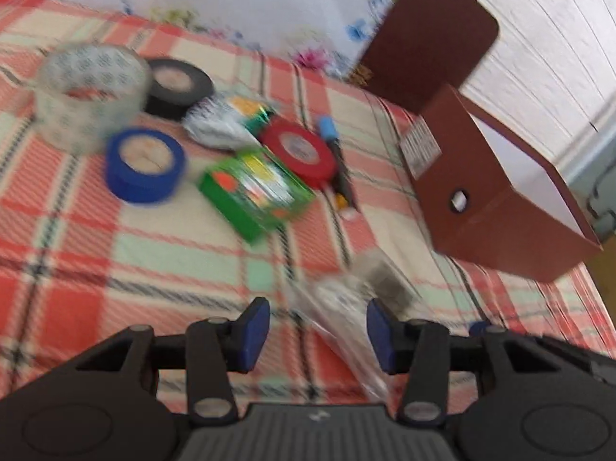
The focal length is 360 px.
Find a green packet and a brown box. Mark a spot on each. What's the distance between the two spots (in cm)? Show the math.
Green packet: pixel (250, 187), depth ≈ 23.2 cm
Brown box: pixel (496, 206), depth ≈ 29.2 cm
Difference in the image plane ≈ 20.6 cm
Depth difference = 29.2 - 23.2 = 6.0 cm
Distance = √(difference in the image plane² + depth difference²) = √(20.6² + 6.0²) = 21.5 cm
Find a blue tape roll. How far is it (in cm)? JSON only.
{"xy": [134, 187], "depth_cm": 19.1}
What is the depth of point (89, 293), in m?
0.149
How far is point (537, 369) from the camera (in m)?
0.072
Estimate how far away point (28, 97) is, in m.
0.194
